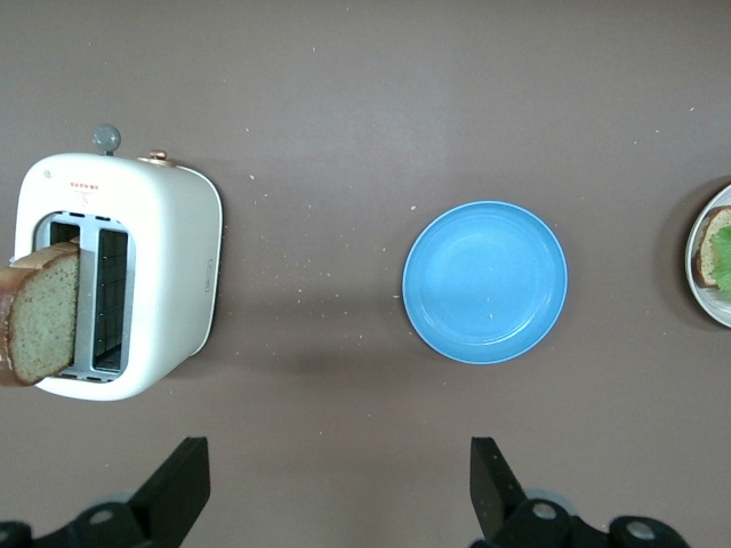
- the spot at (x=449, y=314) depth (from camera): 55.0 centimetres
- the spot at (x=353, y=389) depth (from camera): 57.3 centimetres
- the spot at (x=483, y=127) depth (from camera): 52.6 centimetres
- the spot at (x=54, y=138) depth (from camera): 51.8 centimetres
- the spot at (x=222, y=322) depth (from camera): 55.6 centimetres
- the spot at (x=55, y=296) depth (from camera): 36.1 centimetres
